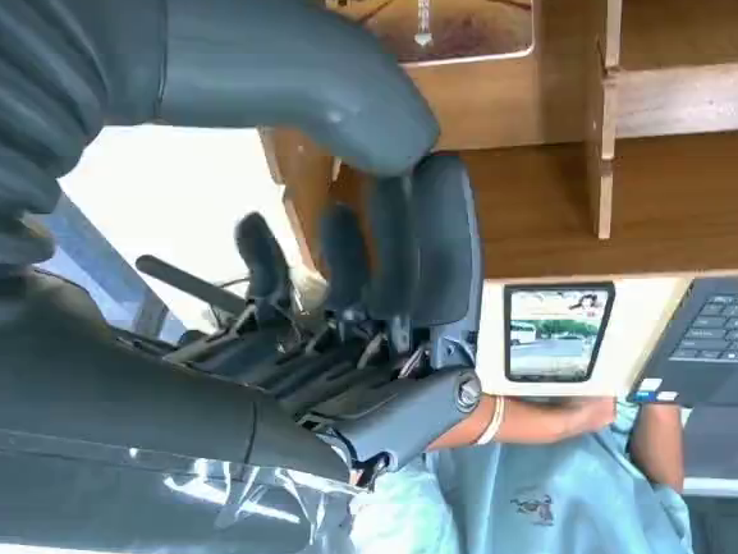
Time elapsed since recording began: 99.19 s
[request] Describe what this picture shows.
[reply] A dark robot hand reaches in front of a wooden organiser, with a dark-framed picture on a pale surface, a laptop, and a person in a light blue shirt nearby.
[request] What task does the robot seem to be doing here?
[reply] The robot hand seems to be handling picture cards around a wooden organiser, though the exact step isn't clear.
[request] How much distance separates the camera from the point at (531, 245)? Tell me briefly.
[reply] Roughly 188 mm from the viewpoint.
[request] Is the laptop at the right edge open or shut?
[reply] The laptop is open, with its keyboard showing.
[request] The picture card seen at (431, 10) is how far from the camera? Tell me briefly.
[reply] About 142 mm.
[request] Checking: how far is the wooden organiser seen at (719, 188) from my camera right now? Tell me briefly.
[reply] That's 180 mm.
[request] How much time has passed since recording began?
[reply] 99.19 s have passed since recording began.
